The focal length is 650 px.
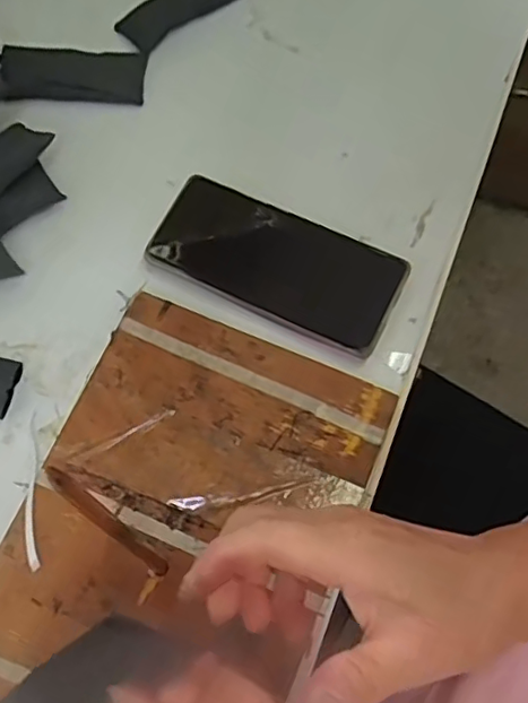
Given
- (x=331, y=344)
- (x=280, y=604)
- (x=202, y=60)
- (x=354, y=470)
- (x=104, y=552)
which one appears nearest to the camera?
(x=280, y=604)

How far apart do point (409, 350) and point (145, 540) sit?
0.680ft

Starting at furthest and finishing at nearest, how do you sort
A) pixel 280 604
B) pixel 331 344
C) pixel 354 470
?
pixel 331 344
pixel 354 470
pixel 280 604

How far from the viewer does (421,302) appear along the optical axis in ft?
1.464

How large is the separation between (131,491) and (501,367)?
1.045 meters

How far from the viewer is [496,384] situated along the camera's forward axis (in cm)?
125.3

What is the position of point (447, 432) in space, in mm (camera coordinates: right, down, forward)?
(151, 70, 552)

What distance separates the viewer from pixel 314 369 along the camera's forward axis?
0.408m

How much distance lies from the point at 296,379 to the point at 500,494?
0.250m

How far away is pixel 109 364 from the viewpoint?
396 mm

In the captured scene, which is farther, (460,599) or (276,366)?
(276,366)

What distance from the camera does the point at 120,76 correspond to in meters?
0.493

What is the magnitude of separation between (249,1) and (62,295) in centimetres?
29.4

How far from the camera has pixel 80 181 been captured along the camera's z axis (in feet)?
1.487

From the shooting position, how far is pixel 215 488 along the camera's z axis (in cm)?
36.9

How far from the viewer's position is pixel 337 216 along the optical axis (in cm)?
45.8

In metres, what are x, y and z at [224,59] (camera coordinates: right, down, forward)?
(-0.033, -0.221, 0.522)

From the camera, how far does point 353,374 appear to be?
42.6 cm

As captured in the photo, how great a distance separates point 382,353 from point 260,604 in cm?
20.2

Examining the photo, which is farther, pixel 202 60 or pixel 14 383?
pixel 202 60

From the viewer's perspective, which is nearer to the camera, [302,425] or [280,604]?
[280,604]

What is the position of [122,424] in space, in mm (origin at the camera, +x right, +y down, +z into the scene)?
(-85, 45, 379)

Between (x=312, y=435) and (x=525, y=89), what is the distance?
0.982 m
